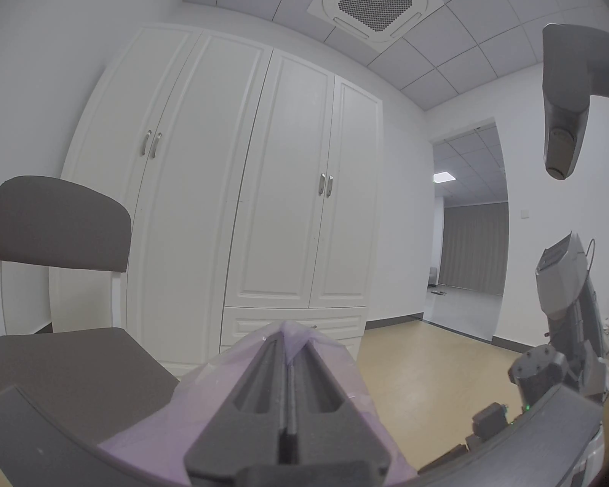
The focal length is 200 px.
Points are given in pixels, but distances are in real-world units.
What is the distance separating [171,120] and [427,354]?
88.38 inches

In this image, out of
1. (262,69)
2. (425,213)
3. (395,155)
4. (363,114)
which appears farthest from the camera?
(425,213)

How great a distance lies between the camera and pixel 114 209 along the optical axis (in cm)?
37.8

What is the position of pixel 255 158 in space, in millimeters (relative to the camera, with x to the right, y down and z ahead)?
(-207, -362, 785)

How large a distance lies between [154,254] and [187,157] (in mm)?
402

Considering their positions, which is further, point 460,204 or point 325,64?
point 460,204

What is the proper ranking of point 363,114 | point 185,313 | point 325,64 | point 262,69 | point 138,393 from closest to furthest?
point 138,393
point 185,313
point 262,69
point 363,114
point 325,64

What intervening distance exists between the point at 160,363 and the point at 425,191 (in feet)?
9.60

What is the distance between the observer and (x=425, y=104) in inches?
87.20

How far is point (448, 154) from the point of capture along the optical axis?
3.22 m

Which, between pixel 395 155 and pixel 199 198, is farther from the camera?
pixel 395 155

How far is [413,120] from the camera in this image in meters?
2.17

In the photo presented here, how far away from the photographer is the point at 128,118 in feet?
1.72

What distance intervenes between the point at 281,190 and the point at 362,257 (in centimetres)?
56.7

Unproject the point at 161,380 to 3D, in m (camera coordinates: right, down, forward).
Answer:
(-0.265, 0.268, 0.272)

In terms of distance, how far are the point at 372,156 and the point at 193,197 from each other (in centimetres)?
98.4

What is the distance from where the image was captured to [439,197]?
502.3cm

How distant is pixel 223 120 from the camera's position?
0.71 m

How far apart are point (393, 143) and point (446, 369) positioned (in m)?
2.17

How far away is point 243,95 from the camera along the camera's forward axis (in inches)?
29.00

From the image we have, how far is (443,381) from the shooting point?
97.7 centimetres

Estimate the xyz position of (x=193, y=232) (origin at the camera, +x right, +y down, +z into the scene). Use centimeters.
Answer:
(-42.7, -4.1, 69.1)
